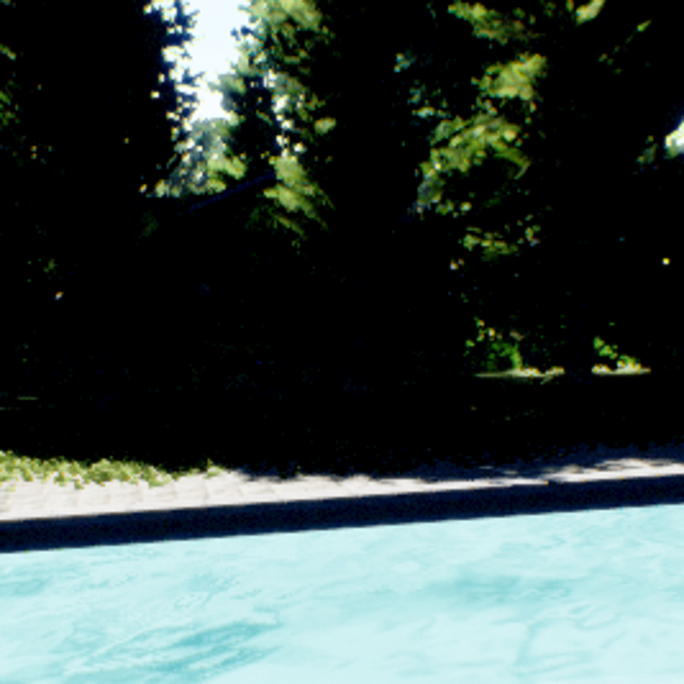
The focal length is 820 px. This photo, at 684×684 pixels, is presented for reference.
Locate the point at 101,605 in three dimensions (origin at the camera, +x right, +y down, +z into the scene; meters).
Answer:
(-2.67, 2.94, 8.47)

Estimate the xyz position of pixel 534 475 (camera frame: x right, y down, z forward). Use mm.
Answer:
(2306, 1724, 10270)

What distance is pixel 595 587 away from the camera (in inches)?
395

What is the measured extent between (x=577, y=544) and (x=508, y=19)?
1170cm

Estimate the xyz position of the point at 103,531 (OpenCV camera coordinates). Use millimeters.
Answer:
(-2599, 2089, 8459)

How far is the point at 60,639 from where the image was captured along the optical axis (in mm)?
8367

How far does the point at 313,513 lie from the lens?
29.7ft

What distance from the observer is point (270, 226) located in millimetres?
18483

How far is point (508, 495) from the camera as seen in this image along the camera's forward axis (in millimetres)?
9660

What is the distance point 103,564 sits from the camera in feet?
27.8

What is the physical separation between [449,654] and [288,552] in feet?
7.95

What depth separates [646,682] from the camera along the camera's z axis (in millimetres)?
9411

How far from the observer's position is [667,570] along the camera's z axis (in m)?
10.3

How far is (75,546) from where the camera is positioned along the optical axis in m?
8.38

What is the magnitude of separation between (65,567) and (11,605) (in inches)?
28.7

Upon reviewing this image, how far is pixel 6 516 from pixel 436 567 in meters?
4.92
